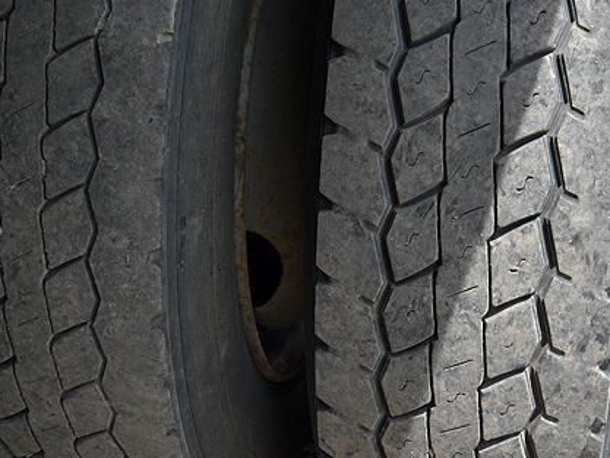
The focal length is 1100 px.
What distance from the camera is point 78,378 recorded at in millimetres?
1714

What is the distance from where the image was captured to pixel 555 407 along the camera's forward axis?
5.46 ft

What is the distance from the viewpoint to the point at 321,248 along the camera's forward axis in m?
1.65

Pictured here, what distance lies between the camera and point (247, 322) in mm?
1952

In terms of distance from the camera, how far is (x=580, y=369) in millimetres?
1646

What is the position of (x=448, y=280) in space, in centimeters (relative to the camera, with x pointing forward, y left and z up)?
(161, -21, -7)

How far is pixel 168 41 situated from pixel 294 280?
72cm

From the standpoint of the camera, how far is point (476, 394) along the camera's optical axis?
1.67 m

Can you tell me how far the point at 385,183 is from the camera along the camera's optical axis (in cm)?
161

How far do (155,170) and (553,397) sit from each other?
677 millimetres

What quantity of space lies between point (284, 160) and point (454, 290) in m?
0.49

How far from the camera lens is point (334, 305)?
1.67 metres

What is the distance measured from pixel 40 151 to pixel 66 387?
37cm

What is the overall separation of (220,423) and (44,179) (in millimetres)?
529

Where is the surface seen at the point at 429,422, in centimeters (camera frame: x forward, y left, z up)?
(169, -19, -29)

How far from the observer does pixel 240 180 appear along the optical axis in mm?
1840

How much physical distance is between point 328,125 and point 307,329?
400 millimetres

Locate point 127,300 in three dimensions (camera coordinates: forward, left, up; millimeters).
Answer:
(1653, 263, -105)
